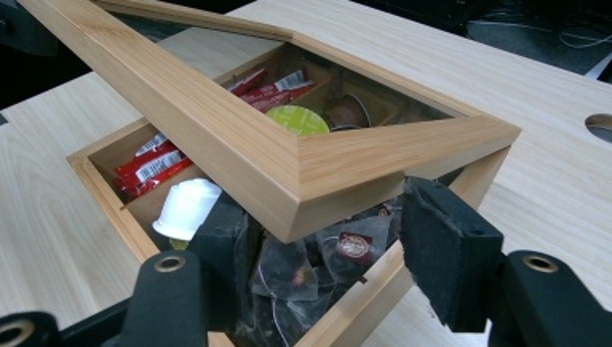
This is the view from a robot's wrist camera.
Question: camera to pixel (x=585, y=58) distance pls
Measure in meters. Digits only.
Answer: 1.550

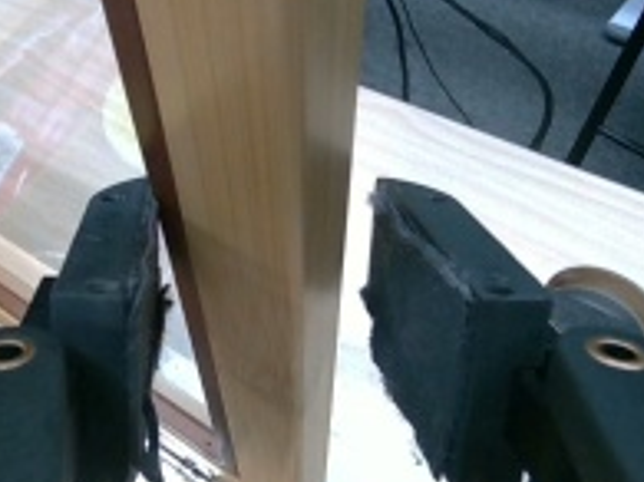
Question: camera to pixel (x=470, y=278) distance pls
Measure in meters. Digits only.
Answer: 0.076

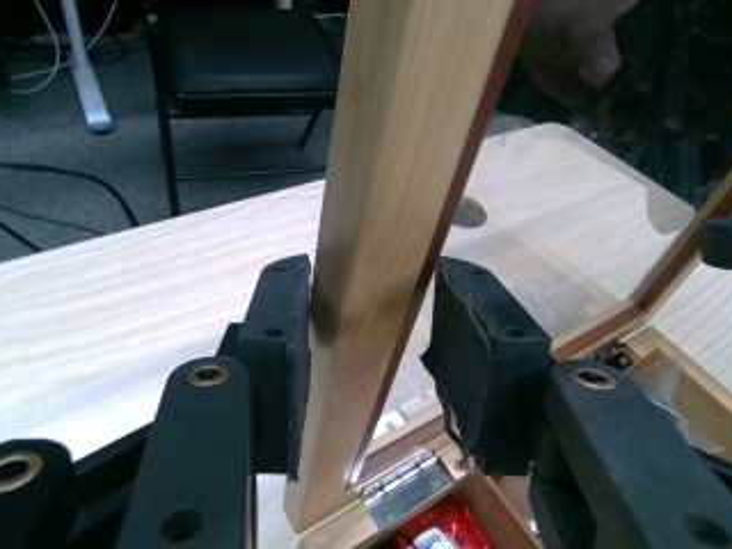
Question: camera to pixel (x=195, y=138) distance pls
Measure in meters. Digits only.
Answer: 1.521

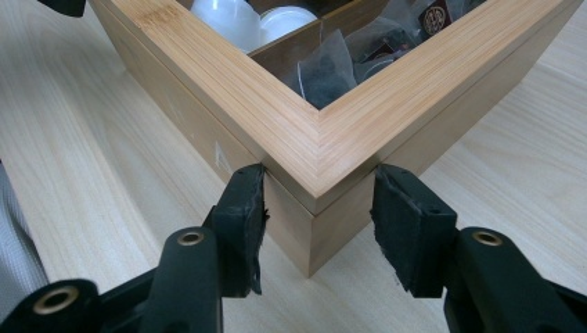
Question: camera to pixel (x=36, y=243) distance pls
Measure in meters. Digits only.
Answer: 0.167

